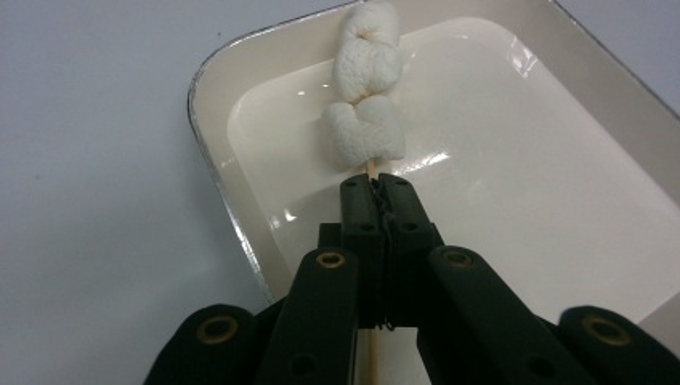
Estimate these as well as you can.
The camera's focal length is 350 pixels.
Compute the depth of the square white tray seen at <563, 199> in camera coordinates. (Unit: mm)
~124 millimetres.
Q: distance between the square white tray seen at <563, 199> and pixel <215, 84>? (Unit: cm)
~12.9 centimetres.
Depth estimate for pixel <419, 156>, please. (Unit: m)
~0.127 metres.
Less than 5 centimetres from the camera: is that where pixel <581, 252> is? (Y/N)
N.
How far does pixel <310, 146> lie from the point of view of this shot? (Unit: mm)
~126 millimetres.
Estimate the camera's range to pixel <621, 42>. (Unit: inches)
~6.4 inches.
